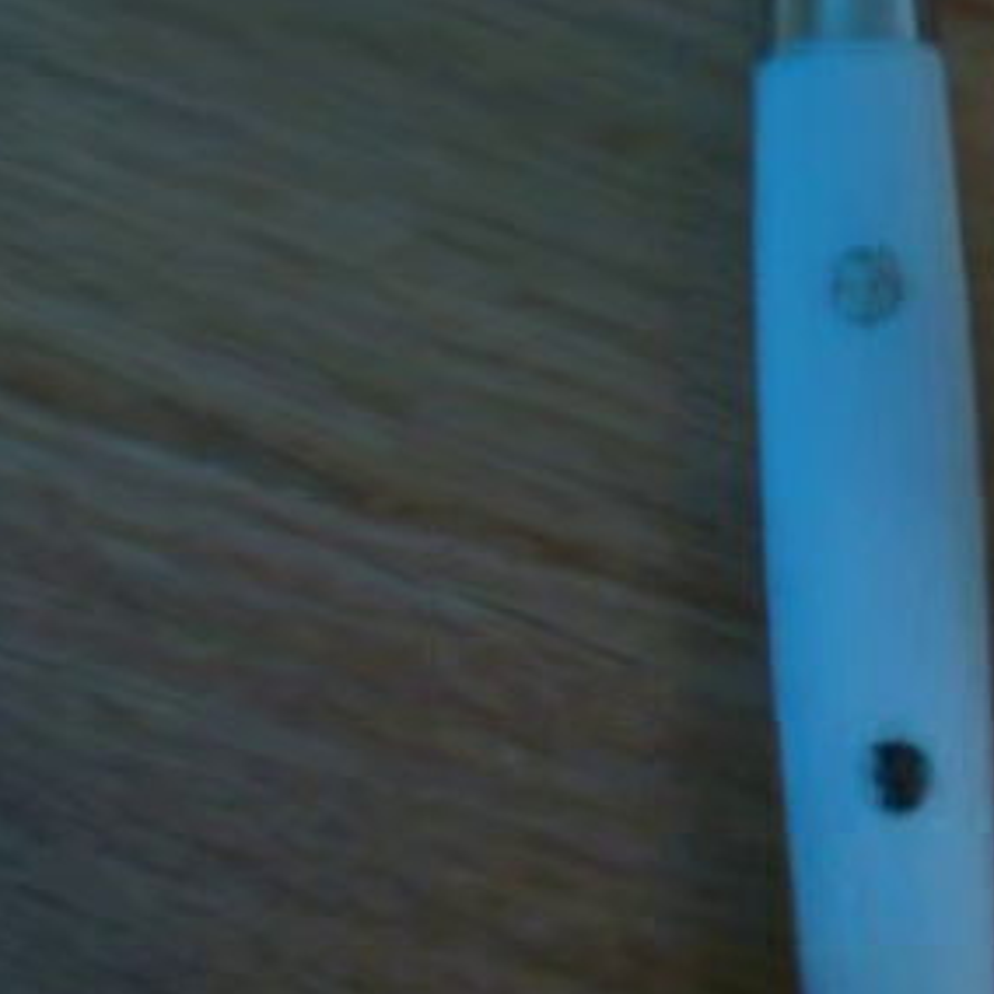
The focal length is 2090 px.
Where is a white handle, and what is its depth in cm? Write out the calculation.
Pixel: (876, 568)
Endpoints: (767, 556), (980, 545)
Span in the image = sqrt((980 - 767)**2 + (556 - 545)**2) = 213 px
Actual span ~ 1.5 cm
Distance = focal length * actual span / span in the image = 2090 * 1.5 / 213 = 14.7 cm
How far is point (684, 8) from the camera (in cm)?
18.0
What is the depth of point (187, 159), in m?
0.179
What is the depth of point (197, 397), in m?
0.174
